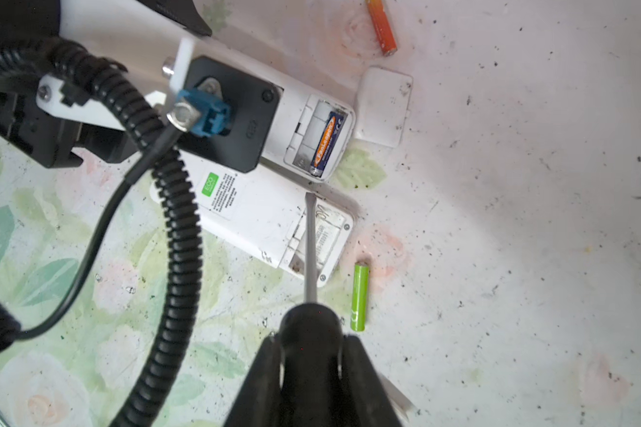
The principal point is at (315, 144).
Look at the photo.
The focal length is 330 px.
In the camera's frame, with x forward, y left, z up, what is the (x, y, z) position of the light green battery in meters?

(0.227, -0.034, -0.076)

